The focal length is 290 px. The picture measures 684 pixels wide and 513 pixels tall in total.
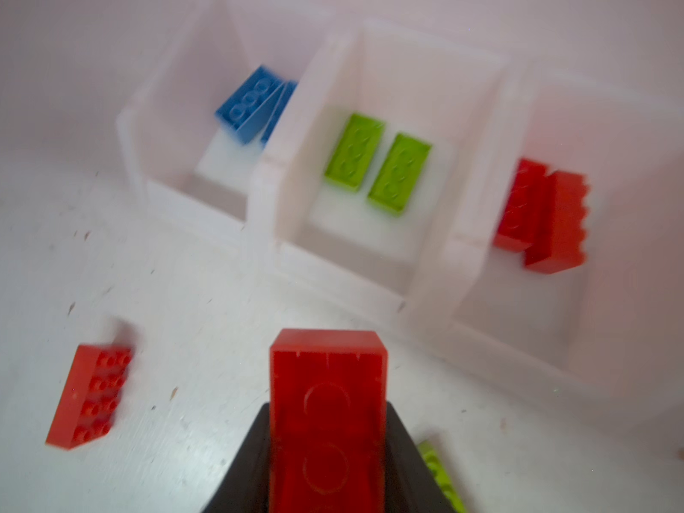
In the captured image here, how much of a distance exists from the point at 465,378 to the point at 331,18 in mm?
263

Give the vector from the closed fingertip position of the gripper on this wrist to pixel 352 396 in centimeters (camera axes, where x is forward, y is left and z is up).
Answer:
(-1.8, -1.1, 1.5)

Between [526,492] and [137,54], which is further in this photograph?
[137,54]

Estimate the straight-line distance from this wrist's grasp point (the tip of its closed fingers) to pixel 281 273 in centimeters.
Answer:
12.4

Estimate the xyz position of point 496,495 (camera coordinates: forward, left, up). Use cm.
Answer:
(20.2, -10.2, -14.9)

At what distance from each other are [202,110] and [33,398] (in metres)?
0.271

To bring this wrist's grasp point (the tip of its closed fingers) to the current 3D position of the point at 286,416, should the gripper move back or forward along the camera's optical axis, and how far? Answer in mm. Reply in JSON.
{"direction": "back", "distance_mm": 18}

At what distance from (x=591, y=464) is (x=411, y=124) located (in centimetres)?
26.7

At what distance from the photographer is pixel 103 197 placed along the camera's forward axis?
0.263 m

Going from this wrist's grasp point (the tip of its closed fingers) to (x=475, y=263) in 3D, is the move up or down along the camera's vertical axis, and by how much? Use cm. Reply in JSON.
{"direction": "up", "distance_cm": 4.6}

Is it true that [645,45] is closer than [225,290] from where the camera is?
No

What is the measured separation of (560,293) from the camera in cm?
23.0

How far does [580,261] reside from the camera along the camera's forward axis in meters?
0.206

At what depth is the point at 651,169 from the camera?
0.213m

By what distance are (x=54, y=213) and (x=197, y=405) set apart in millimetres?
229

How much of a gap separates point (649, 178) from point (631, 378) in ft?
0.430

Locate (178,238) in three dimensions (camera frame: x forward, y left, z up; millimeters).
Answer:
(251, 150, 15)

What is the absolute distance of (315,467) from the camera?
7.6 cm

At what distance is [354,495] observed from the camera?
7.7cm

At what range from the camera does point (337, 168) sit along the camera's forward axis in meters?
0.247

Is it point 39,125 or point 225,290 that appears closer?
point 225,290

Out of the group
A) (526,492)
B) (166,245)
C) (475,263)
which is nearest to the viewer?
(475,263)

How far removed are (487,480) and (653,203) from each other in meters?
0.202

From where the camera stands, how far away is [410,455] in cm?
7.1

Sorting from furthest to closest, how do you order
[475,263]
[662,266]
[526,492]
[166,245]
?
[166,245], [526,492], [662,266], [475,263]

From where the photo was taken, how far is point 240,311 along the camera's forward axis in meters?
0.234

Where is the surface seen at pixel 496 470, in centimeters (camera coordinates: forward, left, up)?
(20.5, -10.3, -13.6)
